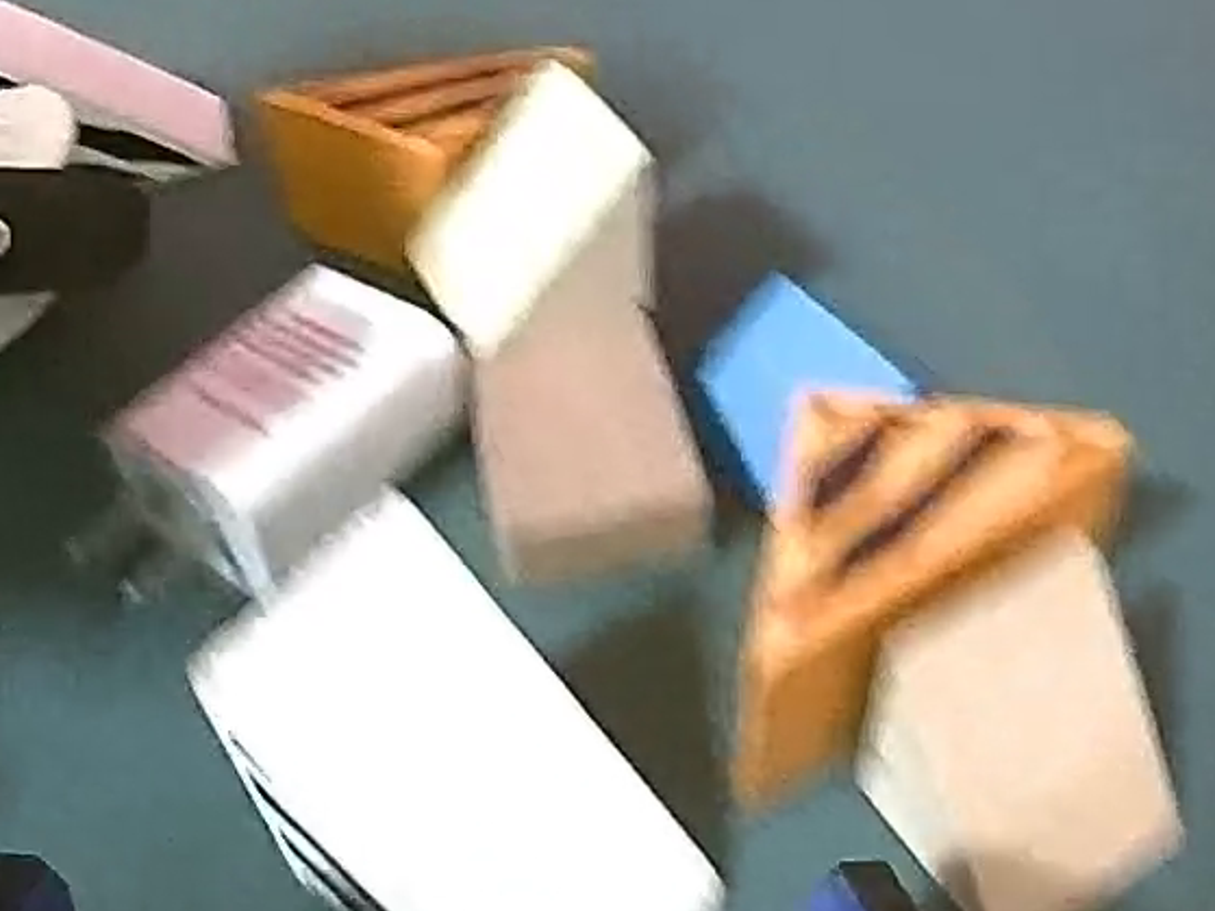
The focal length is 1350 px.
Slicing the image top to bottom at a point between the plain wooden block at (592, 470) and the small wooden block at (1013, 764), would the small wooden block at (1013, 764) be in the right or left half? Right
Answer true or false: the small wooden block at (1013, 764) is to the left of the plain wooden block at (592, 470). False
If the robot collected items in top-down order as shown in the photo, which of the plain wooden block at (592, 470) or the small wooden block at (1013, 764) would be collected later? The small wooden block
